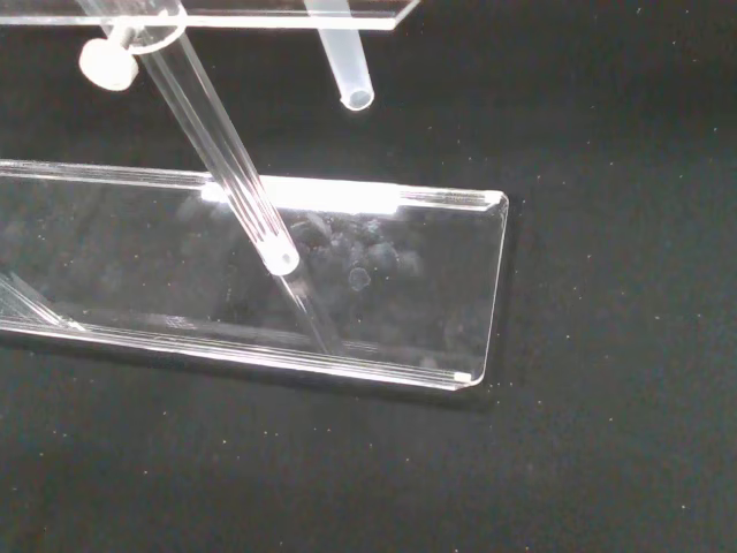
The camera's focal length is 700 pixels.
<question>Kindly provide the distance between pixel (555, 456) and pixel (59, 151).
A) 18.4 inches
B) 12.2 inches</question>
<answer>B) 12.2 inches</answer>
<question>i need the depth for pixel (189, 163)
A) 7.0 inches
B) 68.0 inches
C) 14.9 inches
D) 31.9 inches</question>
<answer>C) 14.9 inches</answer>
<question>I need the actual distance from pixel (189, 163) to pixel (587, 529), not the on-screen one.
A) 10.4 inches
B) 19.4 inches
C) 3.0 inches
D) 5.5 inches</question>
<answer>A) 10.4 inches</answer>
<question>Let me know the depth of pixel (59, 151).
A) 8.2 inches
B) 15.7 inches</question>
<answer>B) 15.7 inches</answer>
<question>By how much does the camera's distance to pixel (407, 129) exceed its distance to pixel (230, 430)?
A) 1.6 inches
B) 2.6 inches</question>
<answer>B) 2.6 inches</answer>
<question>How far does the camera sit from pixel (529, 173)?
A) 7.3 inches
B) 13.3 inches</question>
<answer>B) 13.3 inches</answer>
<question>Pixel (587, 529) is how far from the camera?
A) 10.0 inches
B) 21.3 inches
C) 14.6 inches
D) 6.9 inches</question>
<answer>A) 10.0 inches</answer>
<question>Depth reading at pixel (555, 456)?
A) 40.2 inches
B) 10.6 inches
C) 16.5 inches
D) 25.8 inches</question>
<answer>B) 10.6 inches</answer>
